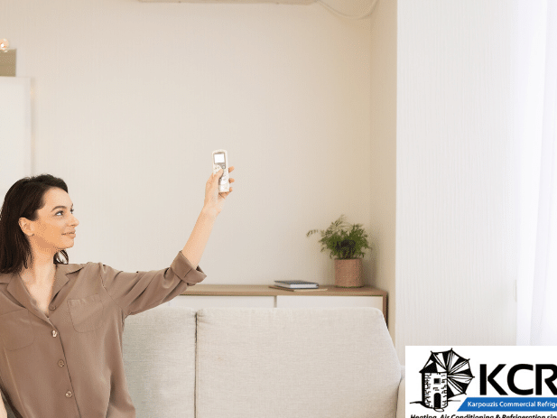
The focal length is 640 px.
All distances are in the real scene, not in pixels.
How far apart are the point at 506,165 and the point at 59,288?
2.31 meters

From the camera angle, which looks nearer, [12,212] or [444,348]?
[12,212]

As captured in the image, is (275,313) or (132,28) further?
(132,28)

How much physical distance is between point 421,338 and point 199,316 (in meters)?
1.51

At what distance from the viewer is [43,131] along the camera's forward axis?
380cm

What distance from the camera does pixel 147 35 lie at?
389 cm

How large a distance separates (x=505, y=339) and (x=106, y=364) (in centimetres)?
214

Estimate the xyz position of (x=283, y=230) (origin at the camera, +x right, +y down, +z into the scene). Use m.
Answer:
(0.03, 0.13, 3.93)

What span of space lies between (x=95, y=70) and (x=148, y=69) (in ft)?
1.06

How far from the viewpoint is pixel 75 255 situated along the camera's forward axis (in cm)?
380

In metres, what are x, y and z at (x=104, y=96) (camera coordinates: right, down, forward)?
(-1.07, -0.69, 3.86)

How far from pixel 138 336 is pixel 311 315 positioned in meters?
0.57

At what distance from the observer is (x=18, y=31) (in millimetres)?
3804

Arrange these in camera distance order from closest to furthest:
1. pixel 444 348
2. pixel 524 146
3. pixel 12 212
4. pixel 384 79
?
pixel 12 212 → pixel 444 348 → pixel 524 146 → pixel 384 79

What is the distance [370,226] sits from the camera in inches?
154

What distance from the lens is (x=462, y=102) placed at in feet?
10.7

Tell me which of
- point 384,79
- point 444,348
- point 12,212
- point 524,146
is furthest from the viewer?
point 384,79

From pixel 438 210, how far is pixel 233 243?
1268 mm

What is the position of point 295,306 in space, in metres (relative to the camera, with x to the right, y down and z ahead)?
(0.09, 0.52, 3.41)

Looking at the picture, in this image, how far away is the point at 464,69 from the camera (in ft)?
10.8

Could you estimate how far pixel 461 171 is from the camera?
3.26 meters

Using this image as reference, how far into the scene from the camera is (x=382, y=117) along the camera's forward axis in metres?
3.65

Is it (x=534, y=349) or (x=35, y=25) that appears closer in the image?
(x=534, y=349)
